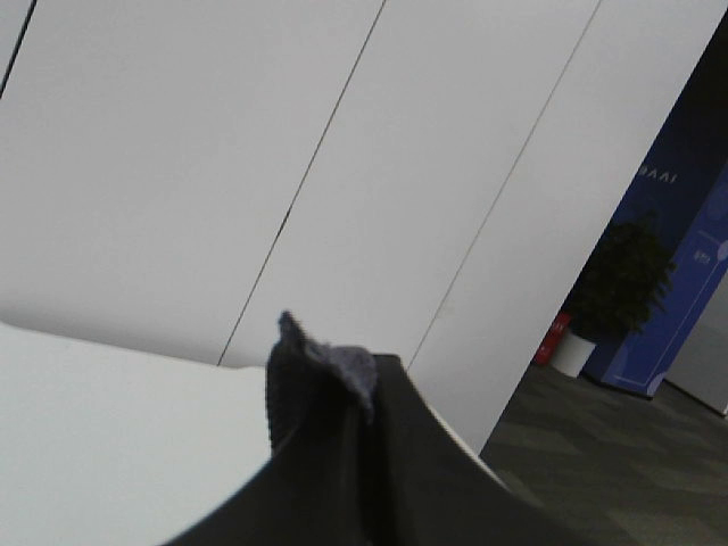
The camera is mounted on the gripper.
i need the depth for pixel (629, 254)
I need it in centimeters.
Approx. 480.3 centimeters.

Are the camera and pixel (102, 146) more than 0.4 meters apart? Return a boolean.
True

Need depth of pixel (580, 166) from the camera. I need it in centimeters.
Approx. 112.3 centimeters.

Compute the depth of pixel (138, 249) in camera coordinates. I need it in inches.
Approx. 31.4 inches.

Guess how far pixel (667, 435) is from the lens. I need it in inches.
Approx. 178.8 inches.

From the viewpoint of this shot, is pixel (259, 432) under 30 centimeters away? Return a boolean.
False

